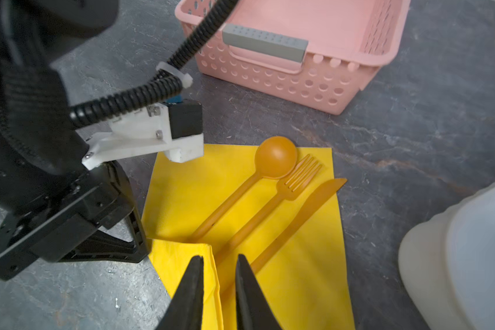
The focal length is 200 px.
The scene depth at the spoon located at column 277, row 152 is 8 inches.
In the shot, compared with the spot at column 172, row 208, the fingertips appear lower.
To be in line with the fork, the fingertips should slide 3 inches right.
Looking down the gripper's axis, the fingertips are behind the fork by 4 inches.
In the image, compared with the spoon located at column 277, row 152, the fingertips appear lower.
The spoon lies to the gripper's right.
